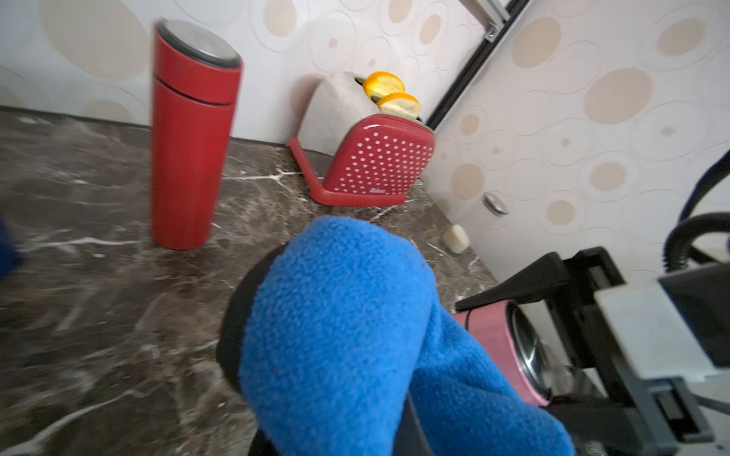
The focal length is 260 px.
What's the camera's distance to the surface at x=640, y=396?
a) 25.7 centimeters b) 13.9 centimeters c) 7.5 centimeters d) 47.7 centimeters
b)
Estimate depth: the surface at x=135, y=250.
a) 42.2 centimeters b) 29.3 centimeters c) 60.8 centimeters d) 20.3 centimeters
b)
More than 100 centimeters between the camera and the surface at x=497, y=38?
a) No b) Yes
a)
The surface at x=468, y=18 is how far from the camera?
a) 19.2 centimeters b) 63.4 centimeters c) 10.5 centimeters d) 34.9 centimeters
b)
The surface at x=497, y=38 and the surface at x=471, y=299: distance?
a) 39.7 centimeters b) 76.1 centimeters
b)
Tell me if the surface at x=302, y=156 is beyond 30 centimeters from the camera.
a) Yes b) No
a)
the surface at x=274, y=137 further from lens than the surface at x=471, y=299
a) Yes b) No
a)
